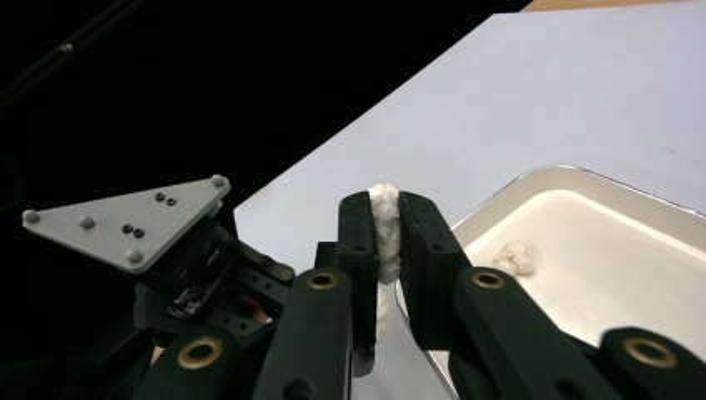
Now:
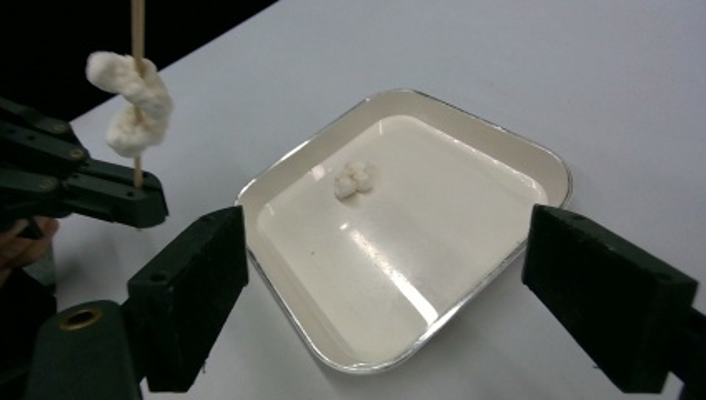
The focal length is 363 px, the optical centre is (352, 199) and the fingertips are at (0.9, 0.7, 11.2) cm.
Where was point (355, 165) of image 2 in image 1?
[514, 247]
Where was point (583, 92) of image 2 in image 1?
out of view
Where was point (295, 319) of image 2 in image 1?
out of view
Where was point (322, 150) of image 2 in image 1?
[476, 229]
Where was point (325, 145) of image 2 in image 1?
[479, 224]
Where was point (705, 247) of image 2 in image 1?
out of view
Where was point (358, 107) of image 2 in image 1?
[511, 185]
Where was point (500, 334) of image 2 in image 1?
out of view
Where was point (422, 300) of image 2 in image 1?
out of view
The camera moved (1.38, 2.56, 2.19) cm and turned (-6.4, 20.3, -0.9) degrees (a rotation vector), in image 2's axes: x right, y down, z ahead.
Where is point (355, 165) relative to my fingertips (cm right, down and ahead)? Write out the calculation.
In image 1: (514, 247)
Lens distortion: small
Corrected for the turn = (514, 247) rotated by (6.4, -20.3, 0.9) degrees = (375, 205)
Disparity in y = 205 - 165 = 40 px
Pixels from centre = 205 - 199 = 6 px
Depth = (focal length * move down - pixels from centre * move ahead) / disparity = (363 * 2.56 - 6 * 2.19) / 40 = (929.28 - 13.14) / 40 = 916.14 / 40 = 22.9 cm
Right of the camera = (x - centre x) * depth / focal length = (355 - 352) * 22.9 / 363 = 0.2 cm
Down from the camera = (y - centre y) * depth / focal length = (165 - 199) * 22.9 / 363 = -2.1 cm
Offset = (right, down, depth) - fingertips = (0.2, -2.1, 22.9) - (0.9, 0.7, 11.2) = (-0.7, -2.8, 11.7) cm
Is that point where the fingertips would close? no
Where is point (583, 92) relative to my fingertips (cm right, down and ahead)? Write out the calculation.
In image 1: out of view, so can't triangulate
Depth ≈ 22.7 cm
Right of the camera ≈ 14.6 cm
Down from the camera ≈ -6.8 cm
Offset = (right, down, depth) - fingertips = (14.6, -6.8, 22.7) - (0.9, 0.7, 11.2) = (13.7, -7.5, 11.5) cm
Is that point where the fingertips would close? no
